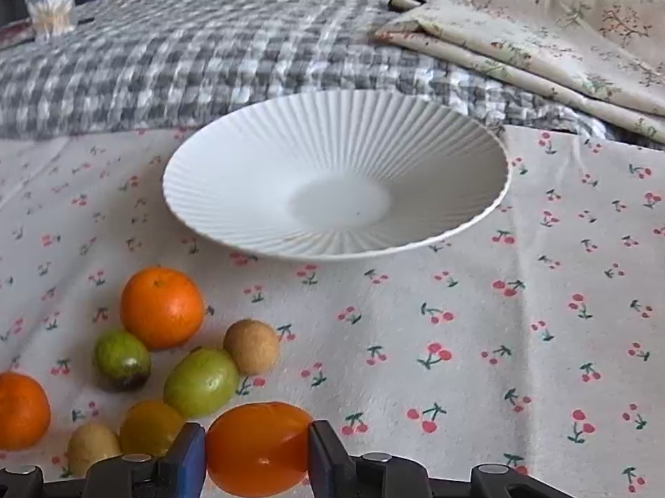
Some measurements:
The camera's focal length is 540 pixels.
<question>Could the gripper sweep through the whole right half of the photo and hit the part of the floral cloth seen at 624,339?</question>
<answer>yes</answer>
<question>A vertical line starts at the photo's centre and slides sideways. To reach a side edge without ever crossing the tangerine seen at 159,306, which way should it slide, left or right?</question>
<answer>right</answer>
